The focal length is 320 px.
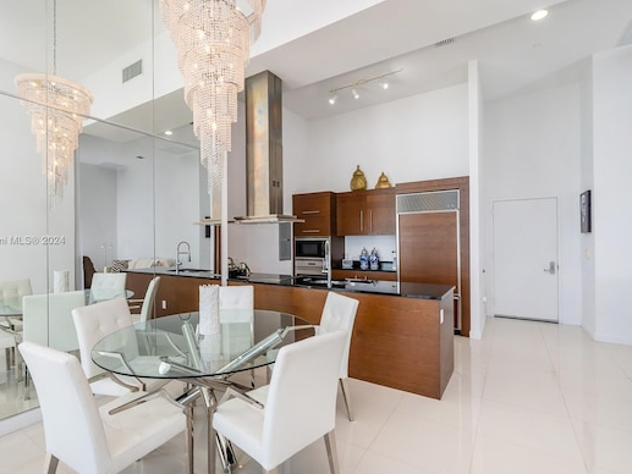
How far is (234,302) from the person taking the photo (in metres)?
2.86

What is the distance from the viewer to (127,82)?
3.73 metres

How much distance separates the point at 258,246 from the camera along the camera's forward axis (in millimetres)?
5389

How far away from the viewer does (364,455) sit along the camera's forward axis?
1.98 meters

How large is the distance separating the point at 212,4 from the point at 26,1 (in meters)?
2.08

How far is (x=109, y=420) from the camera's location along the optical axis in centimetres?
153

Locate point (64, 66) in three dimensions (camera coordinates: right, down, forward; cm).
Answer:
(-238, -161, 288)

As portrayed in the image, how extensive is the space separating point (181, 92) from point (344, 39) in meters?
2.06

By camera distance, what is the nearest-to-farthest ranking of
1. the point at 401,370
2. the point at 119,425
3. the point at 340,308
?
1. the point at 119,425
2. the point at 340,308
3. the point at 401,370

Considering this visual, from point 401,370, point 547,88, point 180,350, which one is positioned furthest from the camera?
point 547,88

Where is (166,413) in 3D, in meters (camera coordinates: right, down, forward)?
(-0.78, 0.93, 1.60)

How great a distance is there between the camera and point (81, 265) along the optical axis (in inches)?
119

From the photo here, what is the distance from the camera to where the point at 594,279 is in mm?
4418

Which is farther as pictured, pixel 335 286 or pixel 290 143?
pixel 290 143

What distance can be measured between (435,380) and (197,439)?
193cm

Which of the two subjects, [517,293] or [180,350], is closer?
[180,350]

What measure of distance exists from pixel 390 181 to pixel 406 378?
3.72 metres

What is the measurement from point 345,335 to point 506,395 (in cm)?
214

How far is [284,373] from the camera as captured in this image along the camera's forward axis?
1331 millimetres

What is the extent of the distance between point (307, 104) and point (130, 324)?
15.4ft

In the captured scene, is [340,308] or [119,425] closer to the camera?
[119,425]

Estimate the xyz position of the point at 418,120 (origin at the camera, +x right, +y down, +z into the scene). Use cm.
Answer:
(172, -198, 550)

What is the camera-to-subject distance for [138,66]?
3.87 metres
